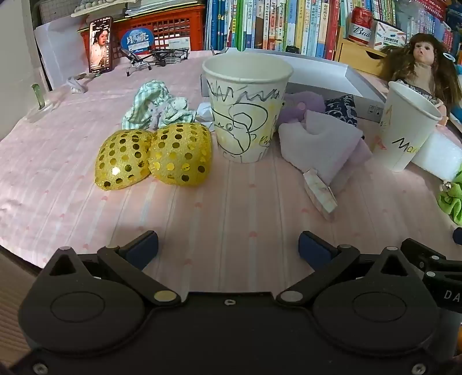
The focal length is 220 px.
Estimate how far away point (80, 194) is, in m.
0.174
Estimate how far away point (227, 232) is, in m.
0.156
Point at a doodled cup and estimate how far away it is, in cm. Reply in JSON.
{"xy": [245, 110], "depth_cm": 15.8}
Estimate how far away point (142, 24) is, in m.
0.426
